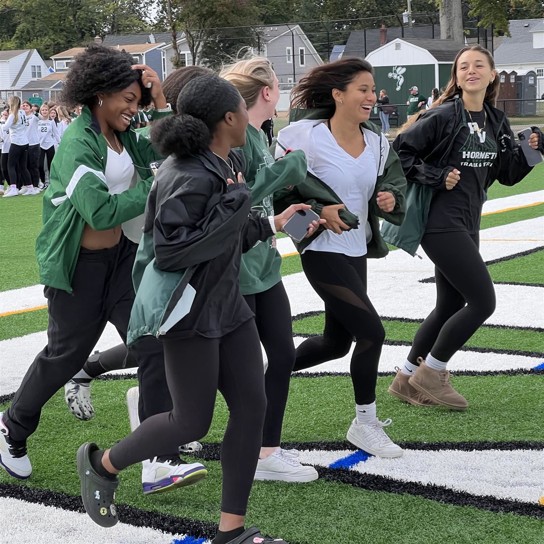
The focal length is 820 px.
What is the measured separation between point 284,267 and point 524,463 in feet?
18.7

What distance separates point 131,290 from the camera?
3779mm

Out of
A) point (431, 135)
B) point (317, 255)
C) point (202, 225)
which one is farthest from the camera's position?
point (431, 135)

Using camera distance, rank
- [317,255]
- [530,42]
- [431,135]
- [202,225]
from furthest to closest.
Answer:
1. [530,42]
2. [431,135]
3. [317,255]
4. [202,225]

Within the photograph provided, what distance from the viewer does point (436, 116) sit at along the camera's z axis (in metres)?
4.72

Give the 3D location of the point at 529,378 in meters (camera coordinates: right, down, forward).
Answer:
(1.65, 0.68, 5.27)

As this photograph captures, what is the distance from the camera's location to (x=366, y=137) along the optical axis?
4242mm

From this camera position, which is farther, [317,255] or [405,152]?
[405,152]

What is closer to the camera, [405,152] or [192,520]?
[192,520]

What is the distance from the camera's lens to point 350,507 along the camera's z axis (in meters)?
3.48

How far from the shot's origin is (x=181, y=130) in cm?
282

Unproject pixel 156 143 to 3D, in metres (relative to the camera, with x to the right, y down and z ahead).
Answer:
(-0.41, -0.45, 2.89)

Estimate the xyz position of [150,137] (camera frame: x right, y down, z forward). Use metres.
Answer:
(-0.44, -0.48, 2.96)

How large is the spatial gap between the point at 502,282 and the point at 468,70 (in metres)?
3.92

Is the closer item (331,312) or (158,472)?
(158,472)

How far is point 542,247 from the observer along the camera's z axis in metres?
10.1

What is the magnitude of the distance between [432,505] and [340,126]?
6.27 feet

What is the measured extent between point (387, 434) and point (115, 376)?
2.05 metres

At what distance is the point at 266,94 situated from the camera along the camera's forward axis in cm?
384

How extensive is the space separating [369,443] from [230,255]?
5.22 feet

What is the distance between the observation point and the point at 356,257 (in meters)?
4.10

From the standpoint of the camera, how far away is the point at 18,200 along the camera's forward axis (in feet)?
59.5

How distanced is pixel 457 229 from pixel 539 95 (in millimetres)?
50040
